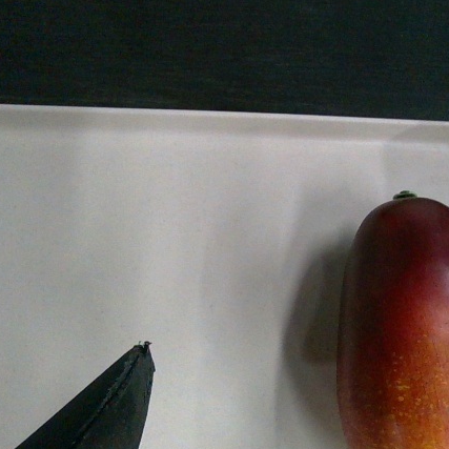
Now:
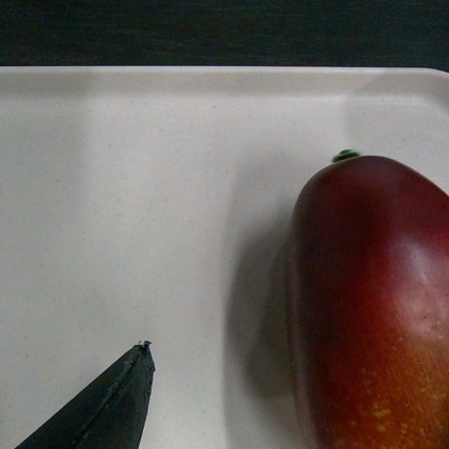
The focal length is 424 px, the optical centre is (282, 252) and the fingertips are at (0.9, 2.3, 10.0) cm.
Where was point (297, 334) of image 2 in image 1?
[347, 324]
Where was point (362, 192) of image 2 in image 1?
[411, 225]
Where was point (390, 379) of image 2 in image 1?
[413, 363]
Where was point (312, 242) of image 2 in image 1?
[367, 259]
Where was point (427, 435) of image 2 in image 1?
[435, 410]
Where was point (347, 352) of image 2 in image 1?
[383, 340]
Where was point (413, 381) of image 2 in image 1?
[430, 368]
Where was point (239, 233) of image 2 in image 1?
[299, 248]
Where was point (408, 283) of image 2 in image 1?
[437, 296]
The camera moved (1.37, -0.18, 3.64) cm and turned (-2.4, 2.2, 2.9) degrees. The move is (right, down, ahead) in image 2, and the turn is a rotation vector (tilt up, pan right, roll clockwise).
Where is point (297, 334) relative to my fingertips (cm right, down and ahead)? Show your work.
Same point in image 1: (347, 324)
Lens distortion: small
Corrected for the turn = (347, 324) rotated by (2.4, -2.2, -2.9) degrees = (333, 303)
Shift in x = 333 - 297 = 36 px
Pixels from centre = 333 - 282 = 51 px
Depth = (focal length * move right - pixels from centre * move ahead) / shift = (424 * 1.37 - 51 * 3.64) / 36 = (580.88 - 185.64) / 36 = 395.24 / 36 = 11.0 cm
Right of the camera = (x - centre x) * depth / focal length = (297 - 282) * 11.0 / 424 = 0.4 cm
Down from the camera = (y - centre y) * depth / focal length = (334 - 252) * 11.0 / 424 = 2.1 cm
Offset = (right, down, depth) - fingertips = (0.4, 2.1, 11.0) - (0.9, 2.3, 10.0) = (-0.5, -0.2, 1.0) cm
Between the fingers? maybe
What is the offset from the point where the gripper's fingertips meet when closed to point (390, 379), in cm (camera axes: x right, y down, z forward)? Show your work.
Same point in image 1: (413, 363)
Lens distortion: small
Corrected for the turn = (413, 363) rotated by (2.4, -2.2, -2.9) degrees = (399, 337)
Shift in y = 337 - 379 = -42 px
Pixels from centre = 337 - 252 = 85 px
Depth = (focal length * move down - pixels from centre * move ahead) / shift = (424 * (-0.18) - 85 * 3.64) / (-42) = (-76.32 - 309.4) / (-42) = -385.72 / (-42) = 9.2 cm
Right of the camera = (x - centre x) * depth / focal length = (390 - 282) * 9.2 / 424 = 2.3 cm
Down from the camera = (y - centre y) * depth / focal length = (379 - 252) * 9.2 / 424 = 2.8 cm
Offset = (right, down, depth) - fingertips = (2.3, 2.8, 9.2) - (0.9, 2.3, 10.0) = (1.4, 0.5, -0.8) cm
Between the fingers? yes
